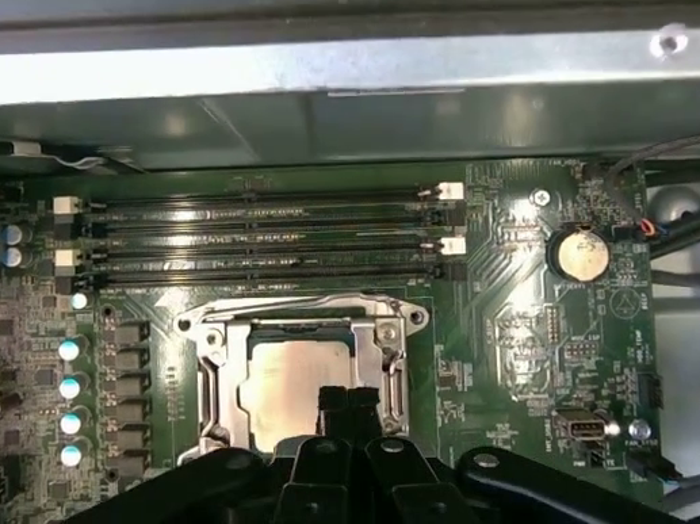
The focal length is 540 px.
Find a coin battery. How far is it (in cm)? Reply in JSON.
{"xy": [580, 255], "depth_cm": 21.1}
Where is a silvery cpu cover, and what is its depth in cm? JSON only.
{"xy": [233, 383], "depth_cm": 21.1}
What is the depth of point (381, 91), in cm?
7.5
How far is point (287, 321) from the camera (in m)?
0.21
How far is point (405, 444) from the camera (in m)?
0.12
